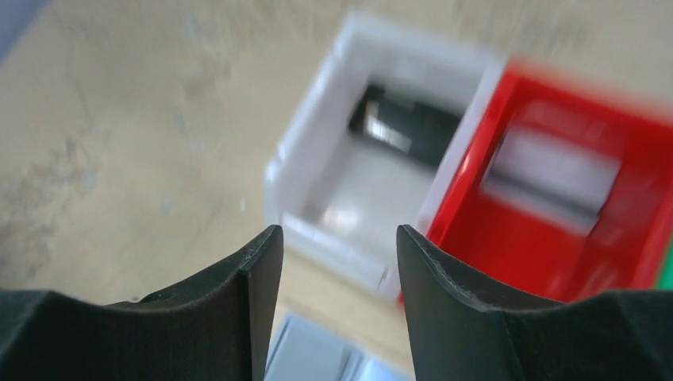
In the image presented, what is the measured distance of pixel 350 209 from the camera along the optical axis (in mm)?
305

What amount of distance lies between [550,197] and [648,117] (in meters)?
0.083

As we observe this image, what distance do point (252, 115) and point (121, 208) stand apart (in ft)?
0.569

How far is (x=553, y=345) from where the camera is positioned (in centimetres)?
4.5

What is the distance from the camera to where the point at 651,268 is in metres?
0.183

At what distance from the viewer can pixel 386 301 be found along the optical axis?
0.284 m

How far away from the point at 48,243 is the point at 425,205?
1.353 feet

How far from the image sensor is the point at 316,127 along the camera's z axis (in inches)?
10.56

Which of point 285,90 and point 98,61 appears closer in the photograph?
point 285,90

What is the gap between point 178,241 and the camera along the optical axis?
0.339 metres

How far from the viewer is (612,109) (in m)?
0.208

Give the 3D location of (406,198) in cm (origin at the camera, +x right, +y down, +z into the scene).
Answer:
(5.4, 0.2, 29.4)

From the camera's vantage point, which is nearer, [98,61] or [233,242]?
[233,242]

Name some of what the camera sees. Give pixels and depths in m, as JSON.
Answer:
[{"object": "red bin", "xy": [555, 246], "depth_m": 0.261}, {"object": "silvery-grey card", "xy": [551, 179], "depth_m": 0.269}]

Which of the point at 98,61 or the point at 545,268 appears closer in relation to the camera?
the point at 545,268

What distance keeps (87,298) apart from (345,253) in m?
0.288

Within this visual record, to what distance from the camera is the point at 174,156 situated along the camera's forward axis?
0.359m

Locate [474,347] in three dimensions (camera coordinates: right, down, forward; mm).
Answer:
(24, 28, 63)
